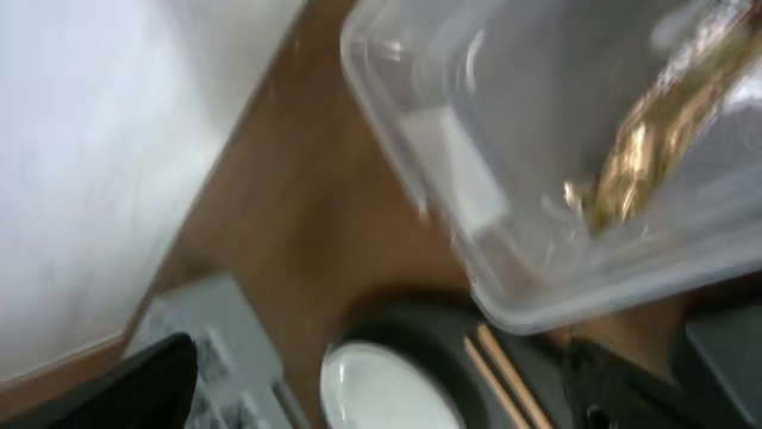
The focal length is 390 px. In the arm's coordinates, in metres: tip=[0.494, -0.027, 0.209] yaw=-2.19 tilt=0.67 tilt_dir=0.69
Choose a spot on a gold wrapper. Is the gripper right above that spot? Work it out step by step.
Gold wrapper: pixel (662, 125)
Where the gripper would land: (569, 202)
Offset right in the picture ≈ 0.042 m
Offset up in the picture ≈ 0.051 m
Picture right, in the arm's axes = (cos(yaw), sin(yaw)) = (cos(-2.19), sin(-2.19)) = (-0.580, -0.814)
Picture up, in the arm's axes = (-sin(yaw), cos(yaw)) = (0.814, -0.580)
Move = offset right * picture right + offset up * picture up = 0.042 * (-0.580, -0.814) + 0.051 * (0.814, -0.580) = (0.017, -0.064) m
New position = tip + move = (0.494, -0.027) + (0.017, -0.064) = (0.511, -0.091) m
Length of the move = sqrt(0.017^2 + (-0.064)^2) = 0.066 m
Lined up (within 0.02 m)? 0.066 >= 0.02, so no
